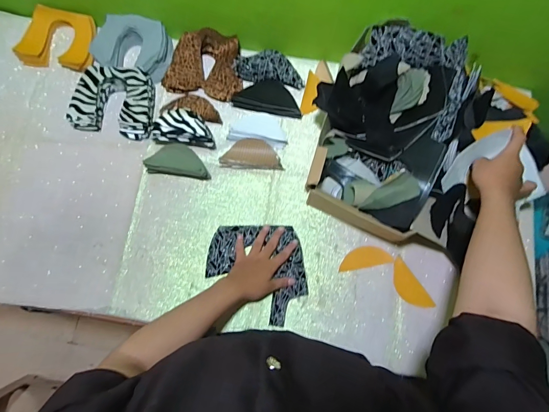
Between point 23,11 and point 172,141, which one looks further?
point 23,11

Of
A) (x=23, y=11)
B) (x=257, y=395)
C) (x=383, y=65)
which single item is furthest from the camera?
(x=23, y=11)

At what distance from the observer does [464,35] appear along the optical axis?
0.631m

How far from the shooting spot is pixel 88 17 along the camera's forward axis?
0.734 meters

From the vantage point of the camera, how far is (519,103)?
0.724m

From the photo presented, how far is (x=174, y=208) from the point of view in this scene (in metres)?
0.668

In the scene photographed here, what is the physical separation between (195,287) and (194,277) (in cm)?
1.8

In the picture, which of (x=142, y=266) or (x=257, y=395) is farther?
(x=142, y=266)

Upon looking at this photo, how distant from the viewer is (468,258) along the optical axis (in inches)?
17.72

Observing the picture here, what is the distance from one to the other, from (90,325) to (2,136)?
83.0 centimetres

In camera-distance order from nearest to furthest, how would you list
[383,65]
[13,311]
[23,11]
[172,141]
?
1. [383,65]
2. [172,141]
3. [23,11]
4. [13,311]

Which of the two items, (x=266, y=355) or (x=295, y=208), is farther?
(x=295, y=208)

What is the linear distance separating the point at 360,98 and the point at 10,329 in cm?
142.9

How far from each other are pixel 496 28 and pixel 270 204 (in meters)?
0.508

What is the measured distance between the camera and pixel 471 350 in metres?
0.323

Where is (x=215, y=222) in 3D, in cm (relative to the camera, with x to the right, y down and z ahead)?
(-11.3, 3.2, 66.4)

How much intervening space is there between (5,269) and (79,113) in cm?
32.3

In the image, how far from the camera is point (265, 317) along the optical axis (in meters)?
0.615

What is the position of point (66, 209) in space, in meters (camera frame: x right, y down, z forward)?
(-0.405, 0.007, 0.668)

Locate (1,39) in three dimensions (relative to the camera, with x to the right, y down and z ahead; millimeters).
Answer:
(-592, -362, 746)

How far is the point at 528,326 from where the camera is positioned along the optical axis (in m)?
0.343

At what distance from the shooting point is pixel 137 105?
680 mm

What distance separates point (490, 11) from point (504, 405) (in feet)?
1.977
